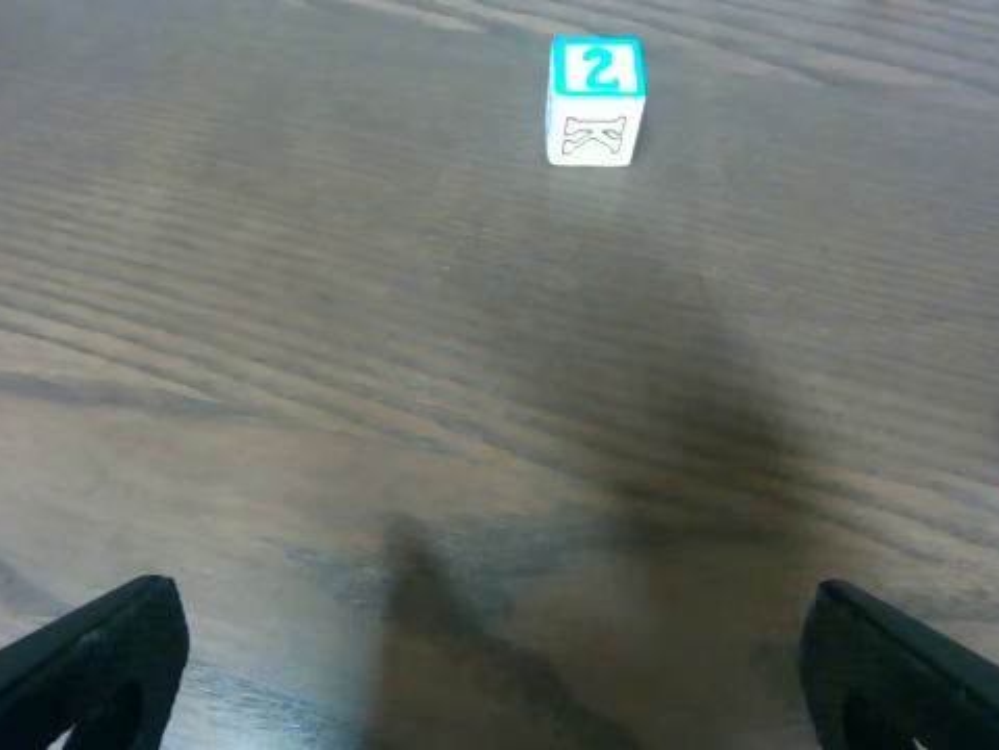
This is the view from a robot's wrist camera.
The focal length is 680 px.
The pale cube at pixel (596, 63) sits 187 millimeters from the gripper's fingertips.
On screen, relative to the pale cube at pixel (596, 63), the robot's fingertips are lower.
